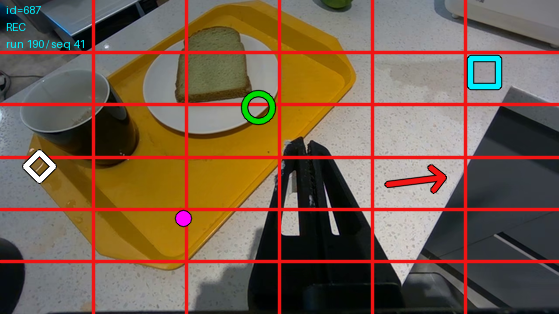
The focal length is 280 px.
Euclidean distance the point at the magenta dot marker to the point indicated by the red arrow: 33 cm
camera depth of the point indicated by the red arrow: 36 cm
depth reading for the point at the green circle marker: 40 cm
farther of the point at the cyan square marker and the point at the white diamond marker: the point at the cyan square marker
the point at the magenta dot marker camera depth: 34 cm
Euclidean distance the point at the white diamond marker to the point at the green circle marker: 28 cm
